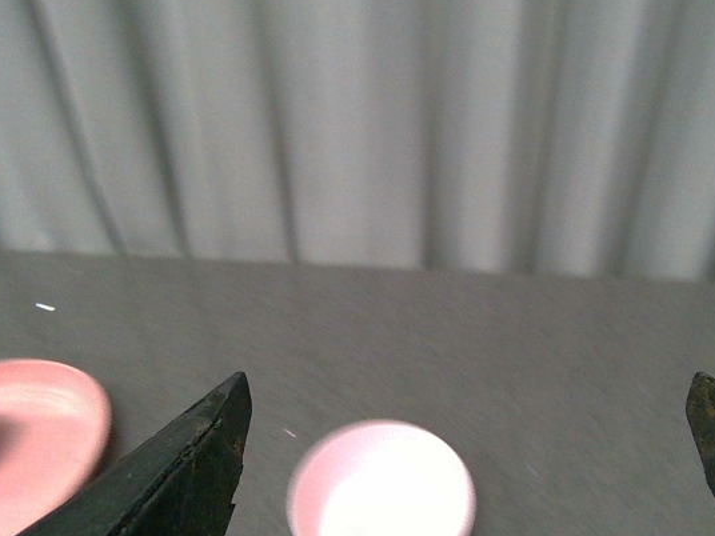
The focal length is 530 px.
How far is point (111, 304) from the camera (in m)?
0.615
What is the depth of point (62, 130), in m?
0.613
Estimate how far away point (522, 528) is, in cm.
38.8
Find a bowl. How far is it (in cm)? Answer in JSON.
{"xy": [380, 494], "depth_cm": 41.0}
